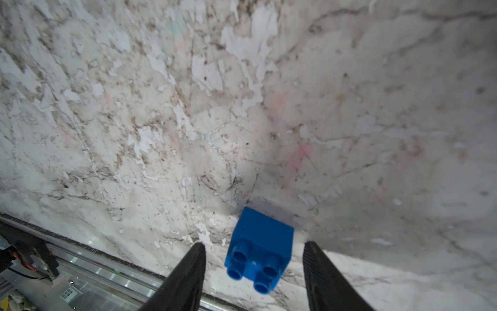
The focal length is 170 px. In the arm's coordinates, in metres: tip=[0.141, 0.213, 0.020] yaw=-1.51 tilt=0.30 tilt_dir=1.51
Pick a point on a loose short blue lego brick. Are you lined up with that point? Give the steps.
Loose short blue lego brick: at (259, 249)
Where the gripper would land: (250, 254)
Error right in the image: about 0.005 m
Error up in the image: about 0.008 m
Image right, in the arm's axes = (cos(yaw), sin(yaw)) = (cos(-1.51), sin(-1.51)) = (0.061, -0.998)
Image up, in the arm's axes = (-sin(yaw), cos(yaw)) = (0.998, 0.061)
Move = error right * image right + error up * image up = 0.005 * (0.061, -0.998) + 0.008 * (0.998, 0.061) = (0.008, -0.005) m
New position = tip + move = (0.141, 0.213) + (0.008, -0.005) = (0.149, 0.208) m
Length of the move = sqrt(0.008^2 + (-0.005)^2) = 0.009 m
Lined up (within 0.02 m)? 0.009 < 0.02, so yes
